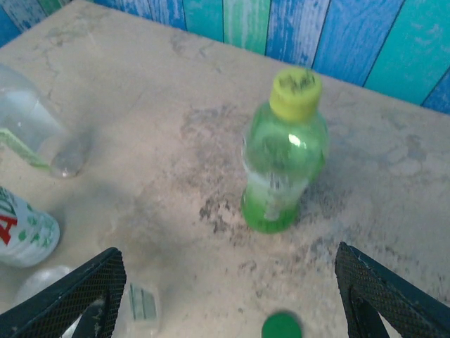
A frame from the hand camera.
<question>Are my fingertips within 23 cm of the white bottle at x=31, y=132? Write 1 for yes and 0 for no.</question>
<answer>0</answer>
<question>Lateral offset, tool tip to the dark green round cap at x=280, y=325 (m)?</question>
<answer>Just about 0.053 m right.</answer>
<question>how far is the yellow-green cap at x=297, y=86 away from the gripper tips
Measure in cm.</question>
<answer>About 11.4 cm.</answer>
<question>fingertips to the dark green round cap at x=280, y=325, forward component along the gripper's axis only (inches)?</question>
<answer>Around 4.1 in to go.</answer>
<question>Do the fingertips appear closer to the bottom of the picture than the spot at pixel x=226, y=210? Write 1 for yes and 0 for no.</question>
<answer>1.</answer>
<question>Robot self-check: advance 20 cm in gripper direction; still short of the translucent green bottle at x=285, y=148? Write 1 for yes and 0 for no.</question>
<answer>0</answer>
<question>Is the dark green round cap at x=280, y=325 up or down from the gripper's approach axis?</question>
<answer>Move the gripper down.</answer>
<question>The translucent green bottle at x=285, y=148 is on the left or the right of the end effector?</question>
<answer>Going by the photo, right.</answer>
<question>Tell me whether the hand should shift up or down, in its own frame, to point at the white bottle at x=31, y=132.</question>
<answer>You'd move down.</answer>
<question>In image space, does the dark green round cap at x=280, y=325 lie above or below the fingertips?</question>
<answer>In the picture, the dark green round cap at x=280, y=325 is below the fingertips.</answer>
